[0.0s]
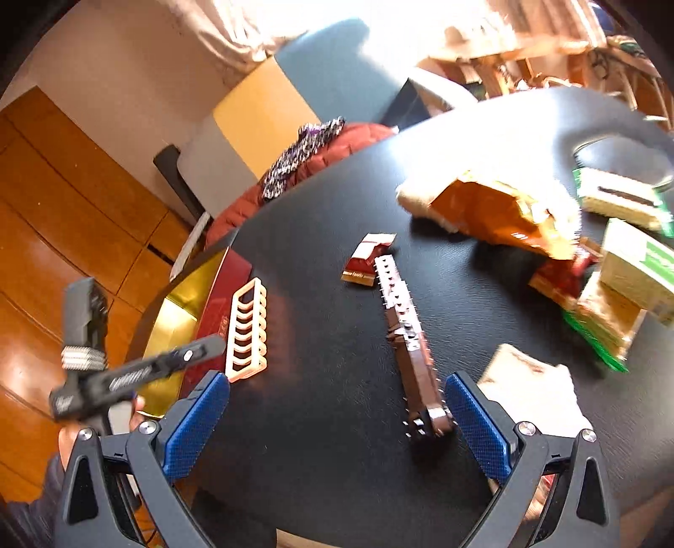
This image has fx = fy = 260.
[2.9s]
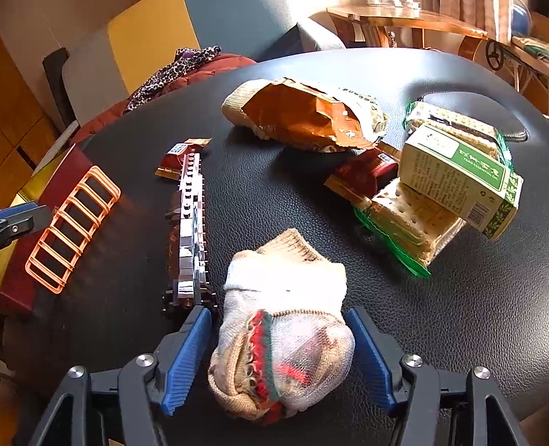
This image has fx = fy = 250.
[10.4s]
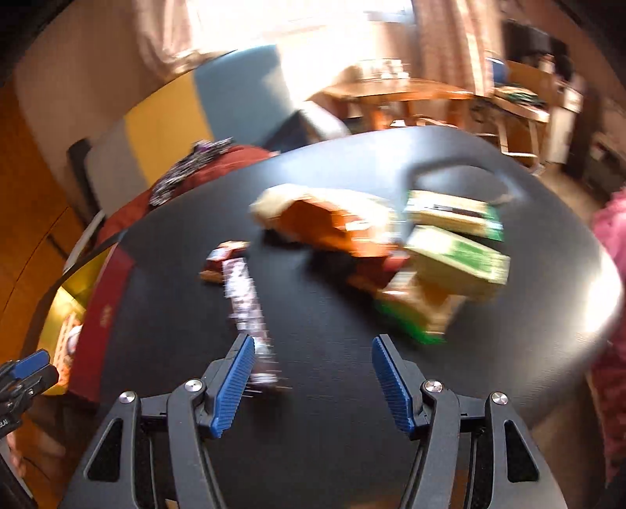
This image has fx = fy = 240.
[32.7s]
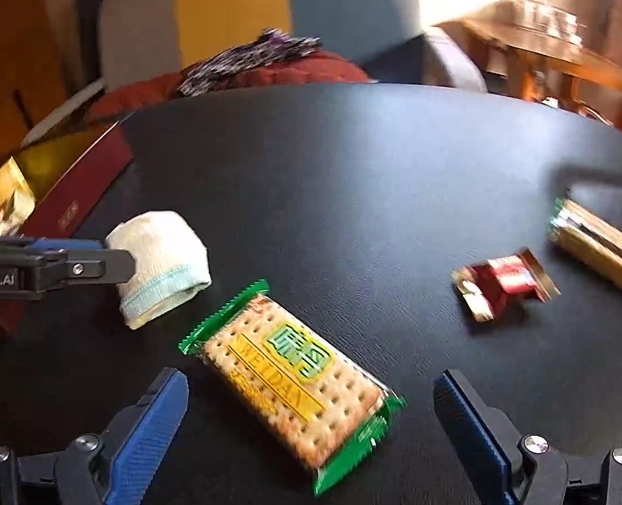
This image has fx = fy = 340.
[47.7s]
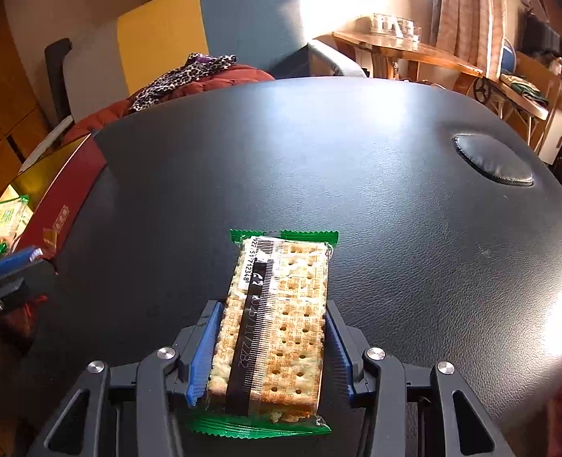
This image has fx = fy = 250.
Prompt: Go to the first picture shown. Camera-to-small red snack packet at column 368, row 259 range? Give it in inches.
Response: 9.6

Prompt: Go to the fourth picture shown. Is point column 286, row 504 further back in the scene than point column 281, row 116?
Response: No.

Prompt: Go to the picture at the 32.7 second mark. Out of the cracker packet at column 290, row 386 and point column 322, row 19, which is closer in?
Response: cracker packet at column 290, row 386

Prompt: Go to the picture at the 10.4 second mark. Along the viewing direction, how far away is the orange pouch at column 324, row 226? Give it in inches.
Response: 8.1

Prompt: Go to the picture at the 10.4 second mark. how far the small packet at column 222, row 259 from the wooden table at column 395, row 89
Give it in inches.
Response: 35.6

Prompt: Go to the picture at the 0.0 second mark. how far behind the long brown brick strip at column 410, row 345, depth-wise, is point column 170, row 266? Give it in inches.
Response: 49.0

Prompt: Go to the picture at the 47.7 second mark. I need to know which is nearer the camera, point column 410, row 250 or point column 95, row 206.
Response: point column 410, row 250

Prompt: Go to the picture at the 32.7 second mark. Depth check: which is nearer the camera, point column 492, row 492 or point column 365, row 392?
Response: point column 492, row 492

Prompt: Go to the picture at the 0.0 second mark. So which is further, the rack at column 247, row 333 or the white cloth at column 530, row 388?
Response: rack

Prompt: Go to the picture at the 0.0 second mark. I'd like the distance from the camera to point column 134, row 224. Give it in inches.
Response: 47.9

